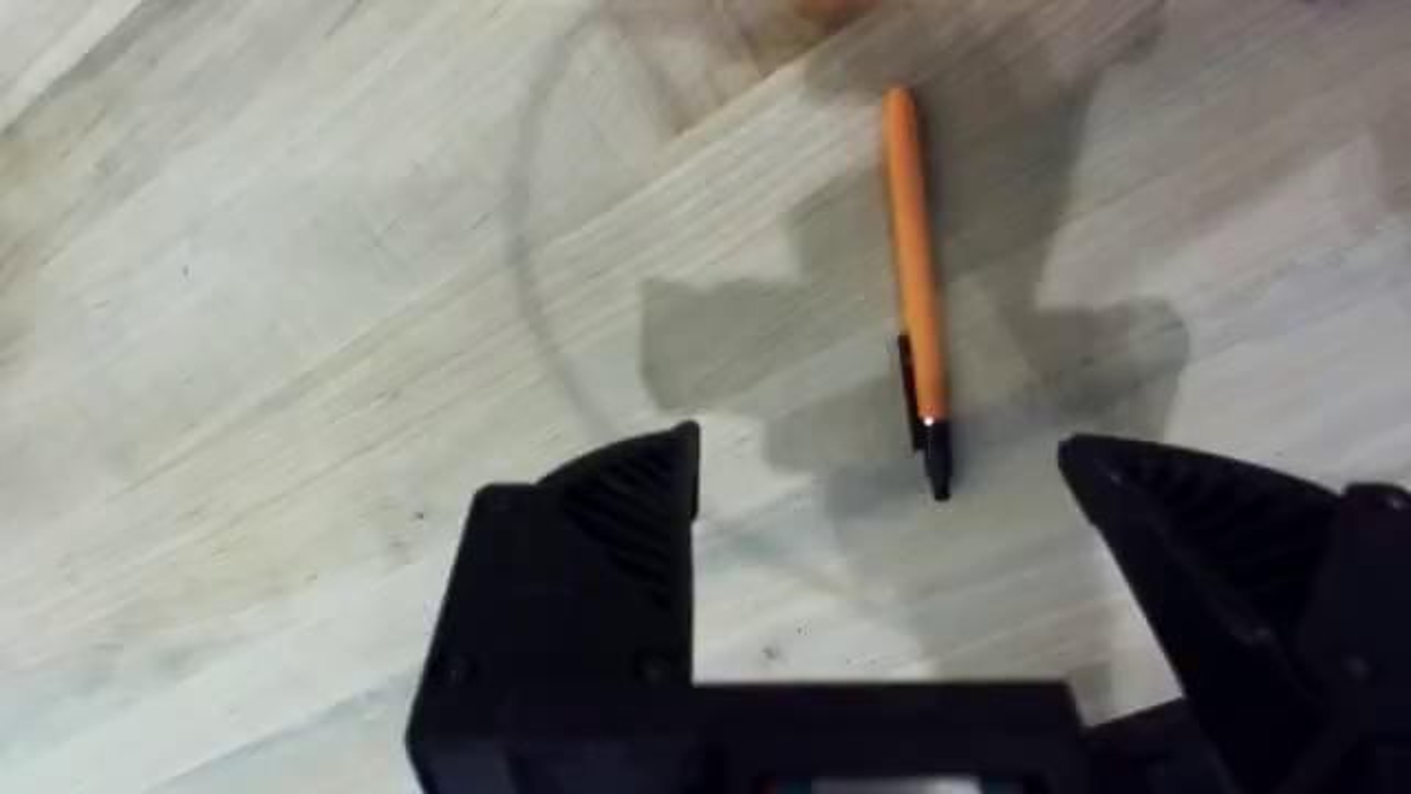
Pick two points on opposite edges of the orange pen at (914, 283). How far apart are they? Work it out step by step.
Physical span: about 14.4 cm
Opposite edges: (896, 89), (936, 500)
Span in pixels = sqrt((936 - 896)^2 + (500 - 89)^2) = 413 px
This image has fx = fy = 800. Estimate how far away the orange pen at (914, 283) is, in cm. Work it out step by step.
Distance from the camera = focal length * physical span / span in pixels = 800 * 14.4 / 413 = 27.9 cm
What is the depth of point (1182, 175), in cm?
26.0
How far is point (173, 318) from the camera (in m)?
0.328
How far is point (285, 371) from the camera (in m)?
0.329
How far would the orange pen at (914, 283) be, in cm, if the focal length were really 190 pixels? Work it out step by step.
Distance from the camera = focal length * physical span / span in pixels = 190 * 14.4 / 413 = 6.6 cm
